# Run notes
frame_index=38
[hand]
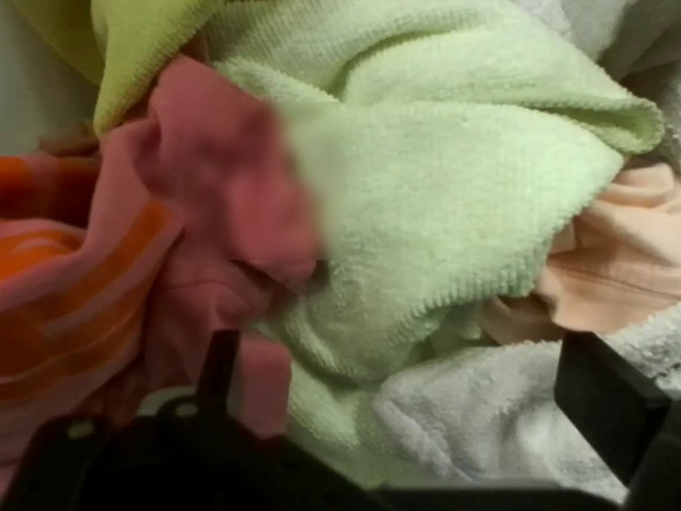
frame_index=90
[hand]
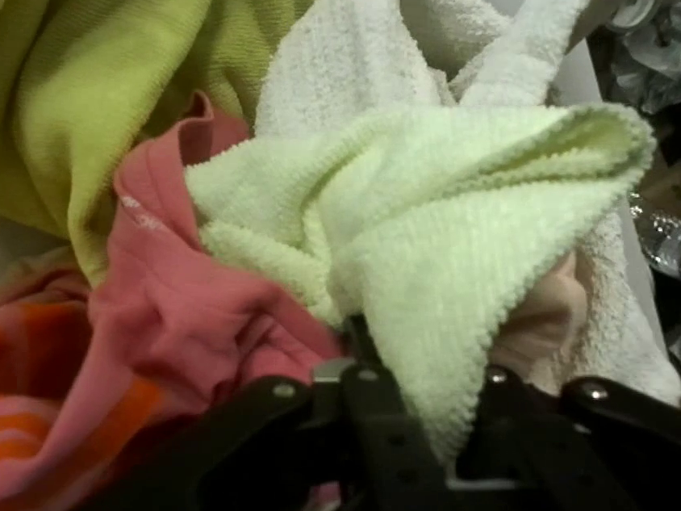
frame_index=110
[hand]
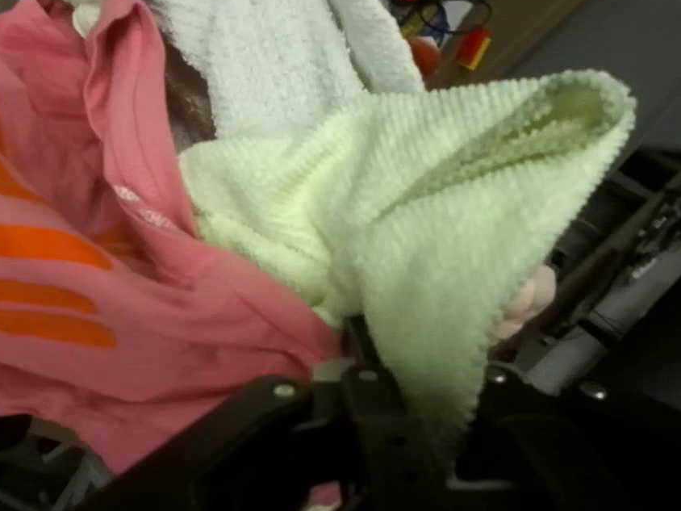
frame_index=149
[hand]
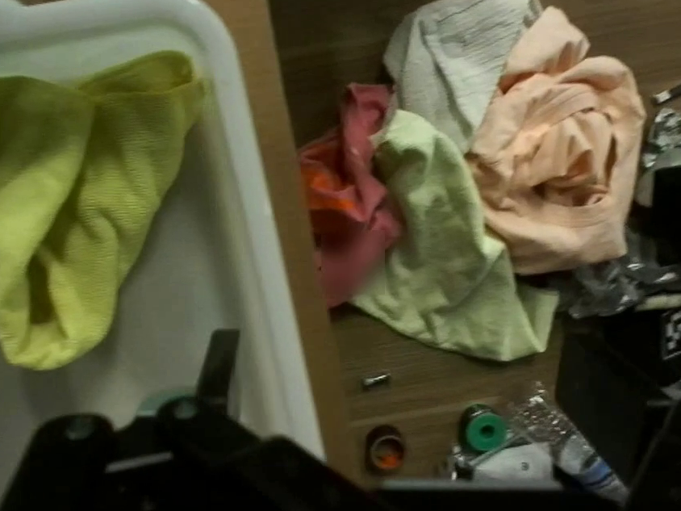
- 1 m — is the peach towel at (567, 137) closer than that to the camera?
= yes
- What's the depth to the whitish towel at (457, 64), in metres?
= 0.612
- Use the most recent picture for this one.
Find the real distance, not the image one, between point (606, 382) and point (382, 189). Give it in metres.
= 0.486
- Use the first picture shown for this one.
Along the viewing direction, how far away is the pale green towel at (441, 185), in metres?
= 0.159
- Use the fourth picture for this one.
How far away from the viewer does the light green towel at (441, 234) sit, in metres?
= 0.633
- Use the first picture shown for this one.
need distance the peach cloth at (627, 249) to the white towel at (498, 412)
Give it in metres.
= 0.058
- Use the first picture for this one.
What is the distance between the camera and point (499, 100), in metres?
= 0.166
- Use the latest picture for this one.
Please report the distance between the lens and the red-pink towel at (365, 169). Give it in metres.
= 0.611
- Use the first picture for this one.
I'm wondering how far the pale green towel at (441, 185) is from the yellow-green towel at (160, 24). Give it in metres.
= 0.094
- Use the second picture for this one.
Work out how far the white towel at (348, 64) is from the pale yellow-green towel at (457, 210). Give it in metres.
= 0.074
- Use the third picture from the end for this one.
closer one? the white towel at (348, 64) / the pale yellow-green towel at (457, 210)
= pale yellow-green towel
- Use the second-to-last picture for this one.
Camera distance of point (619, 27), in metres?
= 1.202
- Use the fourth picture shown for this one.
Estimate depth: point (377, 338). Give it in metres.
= 0.696
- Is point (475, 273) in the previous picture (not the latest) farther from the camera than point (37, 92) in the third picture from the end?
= no
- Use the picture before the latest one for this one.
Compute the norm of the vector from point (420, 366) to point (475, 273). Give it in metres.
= 0.024
